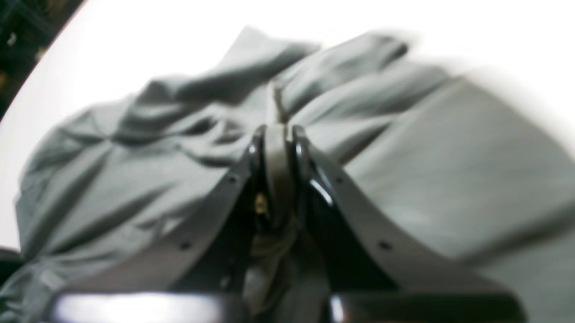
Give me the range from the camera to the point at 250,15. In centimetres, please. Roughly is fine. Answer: 26 cm.
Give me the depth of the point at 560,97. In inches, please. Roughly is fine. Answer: 5 in.
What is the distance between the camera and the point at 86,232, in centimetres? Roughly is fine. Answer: 18 cm.
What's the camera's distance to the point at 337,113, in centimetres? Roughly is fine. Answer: 15 cm.
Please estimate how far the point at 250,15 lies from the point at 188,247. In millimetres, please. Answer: 264 mm.
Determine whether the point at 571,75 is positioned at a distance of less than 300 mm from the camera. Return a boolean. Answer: True
